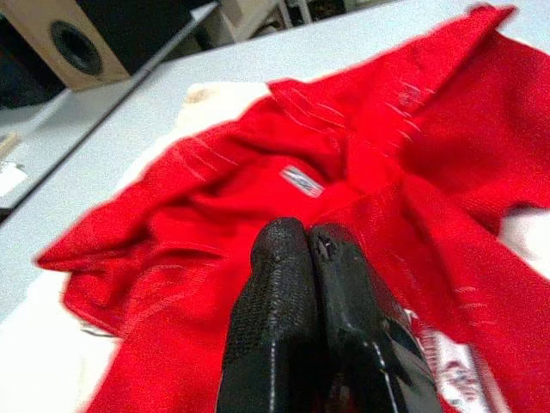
In this image, which is closer: the spot at pixel (99, 232) or the spot at pixel (34, 106)?
spot at pixel (99, 232)
How far into the scene is the spot at pixel (450, 170), counting from the camera in meters?
0.159
Between the spot at pixel (515, 109) and the spot at pixel (69, 143), how much farther out is the latter in meters?
0.429
Give the depth of the spot at pixel (510, 184) relative to the camera. Measure in meters.
0.148
Find the depth of the spot at pixel (159, 270). Measure in meters.
0.161
How distant is the spot at pixel (159, 270) from the spot at pixel (69, 143) in meters?
0.536
